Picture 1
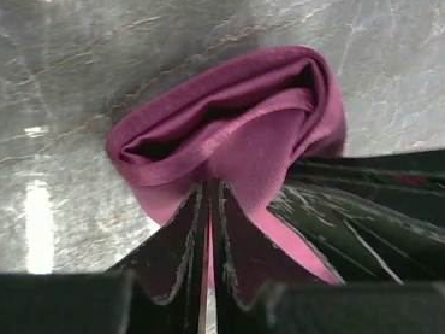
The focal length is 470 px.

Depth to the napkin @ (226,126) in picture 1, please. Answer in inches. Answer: 5.7 in.
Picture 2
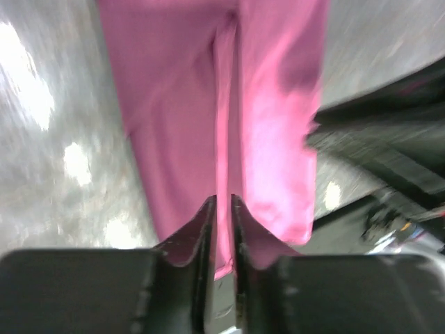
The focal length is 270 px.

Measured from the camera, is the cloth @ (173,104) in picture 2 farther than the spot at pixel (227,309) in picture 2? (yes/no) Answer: No.
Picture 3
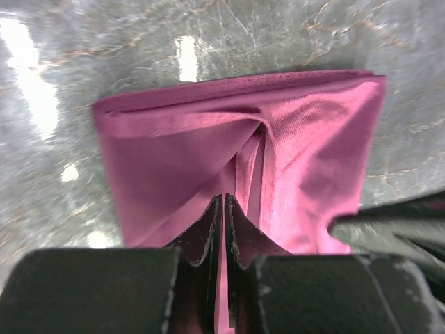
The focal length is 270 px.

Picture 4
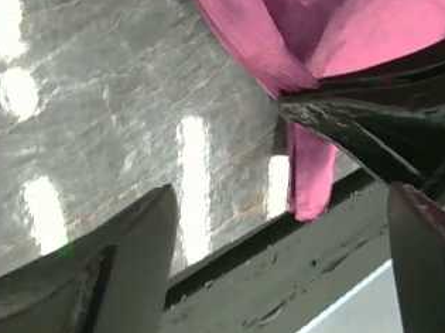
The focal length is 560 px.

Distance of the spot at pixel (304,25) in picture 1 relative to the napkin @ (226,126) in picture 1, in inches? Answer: 2.3 in.
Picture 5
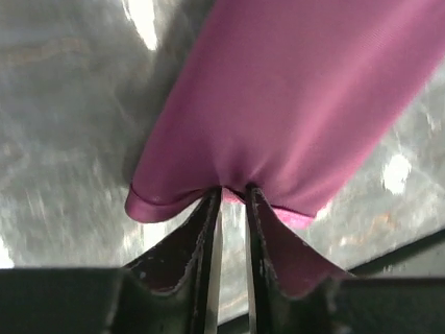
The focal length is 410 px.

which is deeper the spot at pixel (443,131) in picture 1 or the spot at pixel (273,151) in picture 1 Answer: The spot at pixel (443,131) in picture 1.
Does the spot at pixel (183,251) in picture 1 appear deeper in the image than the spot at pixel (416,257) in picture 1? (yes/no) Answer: No.
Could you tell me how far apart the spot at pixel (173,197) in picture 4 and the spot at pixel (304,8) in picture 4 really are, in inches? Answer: 6.0 in.
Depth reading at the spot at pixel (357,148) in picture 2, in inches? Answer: 5.9 in.
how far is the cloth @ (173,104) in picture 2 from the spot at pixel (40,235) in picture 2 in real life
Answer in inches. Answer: 5.4 in.
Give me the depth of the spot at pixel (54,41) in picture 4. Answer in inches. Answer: 7.6 in.
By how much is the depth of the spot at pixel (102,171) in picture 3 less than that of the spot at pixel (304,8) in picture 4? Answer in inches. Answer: 4.9 in.
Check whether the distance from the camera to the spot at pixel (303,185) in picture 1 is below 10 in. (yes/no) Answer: Yes.
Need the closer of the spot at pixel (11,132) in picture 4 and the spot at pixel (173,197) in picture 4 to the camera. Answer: The spot at pixel (173,197) in picture 4.
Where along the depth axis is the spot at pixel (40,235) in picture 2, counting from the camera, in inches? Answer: 7.8 in.
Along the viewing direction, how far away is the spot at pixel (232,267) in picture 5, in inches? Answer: 7.7 in.
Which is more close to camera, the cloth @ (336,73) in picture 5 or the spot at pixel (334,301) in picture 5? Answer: The spot at pixel (334,301) in picture 5.
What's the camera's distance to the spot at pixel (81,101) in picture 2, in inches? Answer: 6.6 in.
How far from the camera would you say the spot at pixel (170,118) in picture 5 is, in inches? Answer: 4.9 in.
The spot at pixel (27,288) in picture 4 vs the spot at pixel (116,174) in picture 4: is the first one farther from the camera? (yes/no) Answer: No.
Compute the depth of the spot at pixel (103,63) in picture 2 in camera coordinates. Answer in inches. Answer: 6.4 in.
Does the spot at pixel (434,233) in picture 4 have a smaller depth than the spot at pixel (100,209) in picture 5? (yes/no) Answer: Yes.
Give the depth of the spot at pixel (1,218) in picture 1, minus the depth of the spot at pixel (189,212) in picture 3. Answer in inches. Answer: -0.9 in.
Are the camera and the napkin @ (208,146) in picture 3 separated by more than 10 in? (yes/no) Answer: No.
